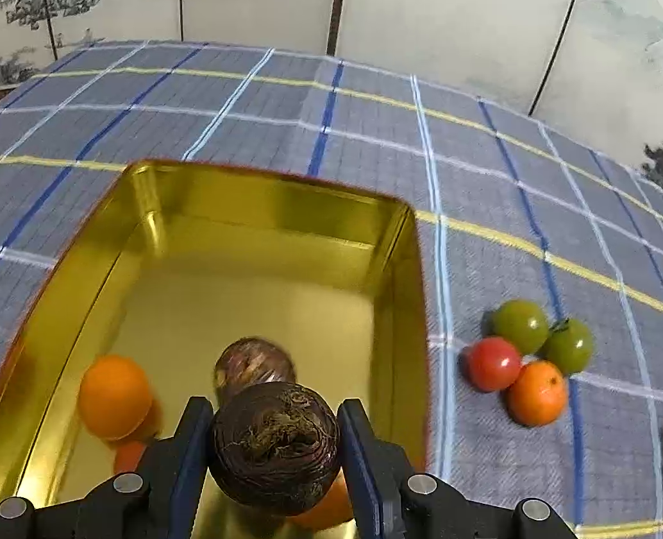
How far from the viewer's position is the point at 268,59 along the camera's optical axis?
1.587ft

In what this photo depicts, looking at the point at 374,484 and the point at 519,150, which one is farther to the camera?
the point at 519,150

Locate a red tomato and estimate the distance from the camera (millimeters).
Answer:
(494, 364), 198 millimeters

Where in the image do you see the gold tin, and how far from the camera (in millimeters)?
[67, 295], 167 millimeters

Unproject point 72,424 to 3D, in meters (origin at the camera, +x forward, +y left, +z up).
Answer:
(0.153, 0.127, -0.076)

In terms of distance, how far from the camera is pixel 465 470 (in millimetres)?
178

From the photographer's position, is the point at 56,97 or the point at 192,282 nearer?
the point at 192,282

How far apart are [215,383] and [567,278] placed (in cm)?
29.0

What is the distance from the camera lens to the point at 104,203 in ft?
0.621

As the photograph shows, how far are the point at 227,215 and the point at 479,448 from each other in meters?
0.209

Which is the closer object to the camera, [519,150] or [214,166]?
[214,166]

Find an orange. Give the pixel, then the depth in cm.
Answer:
(538,393), 18.7 cm

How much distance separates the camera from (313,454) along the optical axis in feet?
0.306

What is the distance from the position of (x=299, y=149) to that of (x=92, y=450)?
0.924ft

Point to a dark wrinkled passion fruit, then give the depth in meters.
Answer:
(275, 452), 0.090 meters

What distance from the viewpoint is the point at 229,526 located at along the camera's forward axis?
143mm

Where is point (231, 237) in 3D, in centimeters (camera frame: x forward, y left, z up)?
(25.0, 6.4, 2.2)

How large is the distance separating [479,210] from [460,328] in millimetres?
134

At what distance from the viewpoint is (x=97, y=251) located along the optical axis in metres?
0.192

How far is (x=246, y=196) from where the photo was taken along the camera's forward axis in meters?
0.238

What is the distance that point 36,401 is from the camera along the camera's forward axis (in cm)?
14.3
